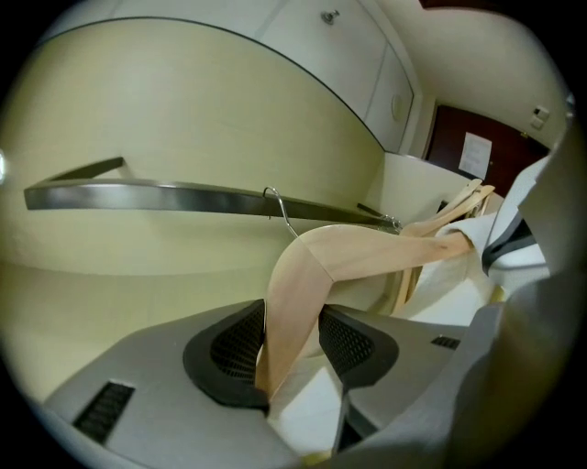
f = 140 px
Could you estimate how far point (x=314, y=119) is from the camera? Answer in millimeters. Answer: 295 millimeters
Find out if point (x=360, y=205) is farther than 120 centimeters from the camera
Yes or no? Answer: no
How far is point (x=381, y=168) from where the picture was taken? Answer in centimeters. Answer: 53.1 centimeters
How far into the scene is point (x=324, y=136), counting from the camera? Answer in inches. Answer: 13.2 inches
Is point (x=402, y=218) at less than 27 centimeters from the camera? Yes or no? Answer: no
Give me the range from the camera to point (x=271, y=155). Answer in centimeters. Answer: 29.3 centimeters
